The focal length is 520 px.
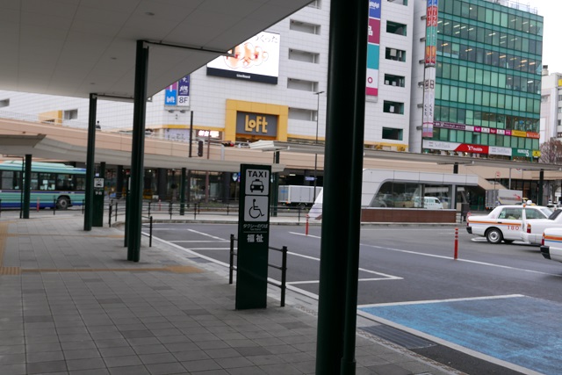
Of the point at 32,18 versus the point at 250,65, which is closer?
the point at 32,18

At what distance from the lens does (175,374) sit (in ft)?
17.3

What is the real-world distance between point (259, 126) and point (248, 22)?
54.2 m

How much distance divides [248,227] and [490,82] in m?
79.6

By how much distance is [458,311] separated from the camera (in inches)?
374

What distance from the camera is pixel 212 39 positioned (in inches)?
528

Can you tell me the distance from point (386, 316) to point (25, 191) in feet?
73.5

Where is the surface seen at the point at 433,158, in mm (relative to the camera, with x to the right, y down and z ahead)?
(12953, -2464, 44344)

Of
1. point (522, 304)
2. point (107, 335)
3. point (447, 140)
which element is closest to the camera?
point (107, 335)

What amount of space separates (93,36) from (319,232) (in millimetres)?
16780

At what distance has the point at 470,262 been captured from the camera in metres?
16.6

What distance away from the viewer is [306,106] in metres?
67.8

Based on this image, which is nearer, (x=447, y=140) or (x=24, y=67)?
(x=24, y=67)

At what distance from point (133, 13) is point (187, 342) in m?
7.95

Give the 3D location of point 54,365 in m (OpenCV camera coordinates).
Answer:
(-2.31, 1.82, 5.33)

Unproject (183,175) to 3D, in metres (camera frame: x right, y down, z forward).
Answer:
(-6.49, -0.82, 34.88)

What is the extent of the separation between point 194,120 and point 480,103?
4390cm

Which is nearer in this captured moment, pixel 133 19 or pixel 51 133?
pixel 133 19

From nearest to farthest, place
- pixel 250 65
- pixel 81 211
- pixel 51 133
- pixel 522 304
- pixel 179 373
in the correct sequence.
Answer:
1. pixel 179 373
2. pixel 522 304
3. pixel 81 211
4. pixel 51 133
5. pixel 250 65

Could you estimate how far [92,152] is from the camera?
70.3 ft

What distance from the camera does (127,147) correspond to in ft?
174

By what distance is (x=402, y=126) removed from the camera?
73000mm

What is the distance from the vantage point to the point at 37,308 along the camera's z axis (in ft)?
25.5
